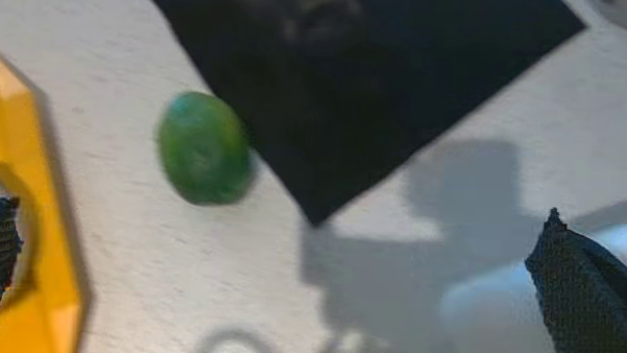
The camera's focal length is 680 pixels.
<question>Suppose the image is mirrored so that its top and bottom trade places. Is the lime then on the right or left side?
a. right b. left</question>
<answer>b</answer>
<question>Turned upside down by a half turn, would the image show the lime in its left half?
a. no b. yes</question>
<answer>a</answer>
